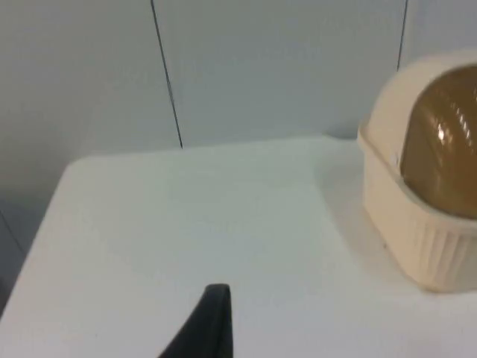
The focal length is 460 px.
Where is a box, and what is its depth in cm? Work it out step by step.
Pixel: (417, 223)
Edges: (417, 60), (417, 283)
Apparent size = 283 − 60 = 223 px
Physical size ≈ 26.6 cm
Depth = focal length × physical size / apparent size = 460 × 26.6 / 223 = 54.9 cm
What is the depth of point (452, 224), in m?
0.481
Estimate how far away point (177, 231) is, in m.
0.691
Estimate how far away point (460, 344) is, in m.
0.504
